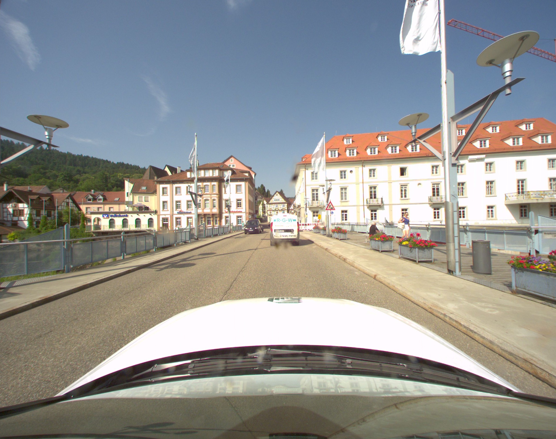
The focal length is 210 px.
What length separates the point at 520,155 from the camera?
29613mm

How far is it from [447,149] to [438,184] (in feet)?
107

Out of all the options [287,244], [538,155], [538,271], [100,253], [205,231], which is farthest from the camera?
[538,155]

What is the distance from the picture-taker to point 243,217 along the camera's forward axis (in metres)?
43.3

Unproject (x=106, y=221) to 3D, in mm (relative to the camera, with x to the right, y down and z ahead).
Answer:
(-36058, 589, 42689)

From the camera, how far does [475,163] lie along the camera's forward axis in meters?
30.5

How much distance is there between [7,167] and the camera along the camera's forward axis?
5.06 meters

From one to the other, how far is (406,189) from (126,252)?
3871cm

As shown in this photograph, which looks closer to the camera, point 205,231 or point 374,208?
point 205,231

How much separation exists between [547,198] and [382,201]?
64.1ft

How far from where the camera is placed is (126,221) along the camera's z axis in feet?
142

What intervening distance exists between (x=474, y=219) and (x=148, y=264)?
1583 inches

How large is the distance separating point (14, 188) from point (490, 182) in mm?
102365

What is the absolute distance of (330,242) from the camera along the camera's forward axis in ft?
40.5

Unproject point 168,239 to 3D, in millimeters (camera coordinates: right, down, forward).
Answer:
(-6733, 1276, 12387)

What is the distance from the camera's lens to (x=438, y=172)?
3121 cm

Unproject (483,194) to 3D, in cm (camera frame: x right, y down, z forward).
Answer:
(2936, -340, 3028)

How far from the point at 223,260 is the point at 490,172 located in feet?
132

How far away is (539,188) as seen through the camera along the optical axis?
2919 centimetres

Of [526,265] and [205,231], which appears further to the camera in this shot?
[205,231]

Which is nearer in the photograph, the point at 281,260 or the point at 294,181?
the point at 281,260

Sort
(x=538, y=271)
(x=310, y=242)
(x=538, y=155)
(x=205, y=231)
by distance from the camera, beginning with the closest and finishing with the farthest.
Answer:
(x=538, y=271) < (x=310, y=242) < (x=205, y=231) < (x=538, y=155)

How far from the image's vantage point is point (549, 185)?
95.2 ft
